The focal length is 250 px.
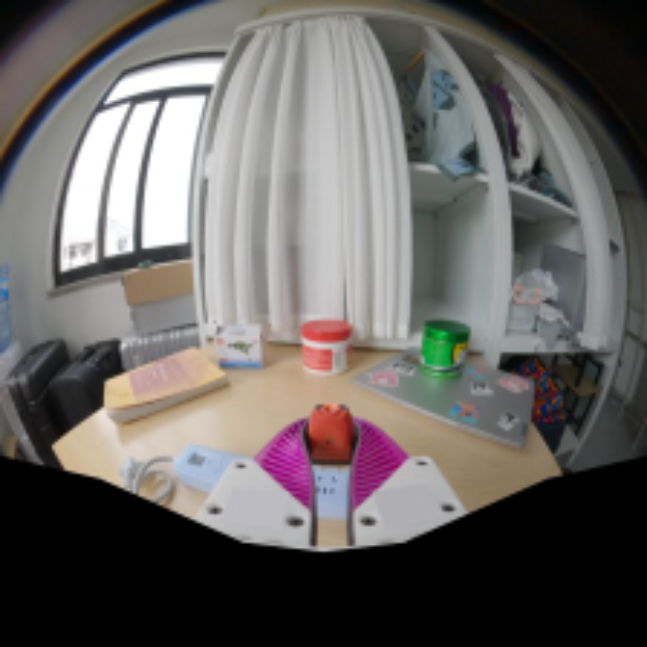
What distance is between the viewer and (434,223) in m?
1.03

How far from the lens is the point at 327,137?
1.522 ft

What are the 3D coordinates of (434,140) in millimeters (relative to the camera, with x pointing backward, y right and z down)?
(-555, 336, -554)

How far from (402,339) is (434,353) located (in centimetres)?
12.4

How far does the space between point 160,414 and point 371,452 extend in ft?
1.24

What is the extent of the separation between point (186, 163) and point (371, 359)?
133.2 centimetres

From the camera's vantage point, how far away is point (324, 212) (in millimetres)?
515

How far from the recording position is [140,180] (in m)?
0.84

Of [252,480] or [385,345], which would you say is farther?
[385,345]

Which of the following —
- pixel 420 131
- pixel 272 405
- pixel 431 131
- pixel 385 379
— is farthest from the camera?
pixel 420 131

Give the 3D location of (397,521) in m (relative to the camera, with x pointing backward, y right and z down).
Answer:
(-0.057, 0.023, 0.062)

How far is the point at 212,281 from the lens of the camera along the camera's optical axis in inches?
21.55

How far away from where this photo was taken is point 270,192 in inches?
20.02

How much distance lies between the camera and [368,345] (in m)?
0.57

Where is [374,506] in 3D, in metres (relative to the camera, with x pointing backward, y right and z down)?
(-0.066, 0.017, 0.061)

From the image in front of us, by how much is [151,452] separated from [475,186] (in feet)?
2.91

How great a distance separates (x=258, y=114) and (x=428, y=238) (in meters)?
0.90

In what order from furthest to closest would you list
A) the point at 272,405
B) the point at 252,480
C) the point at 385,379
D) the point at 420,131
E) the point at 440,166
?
the point at 420,131 → the point at 440,166 → the point at 385,379 → the point at 272,405 → the point at 252,480

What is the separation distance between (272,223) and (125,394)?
450mm

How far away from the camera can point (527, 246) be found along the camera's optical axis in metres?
0.76

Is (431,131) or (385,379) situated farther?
(431,131)

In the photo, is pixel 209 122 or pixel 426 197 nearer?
pixel 209 122

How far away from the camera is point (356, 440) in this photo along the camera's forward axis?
11.7 centimetres
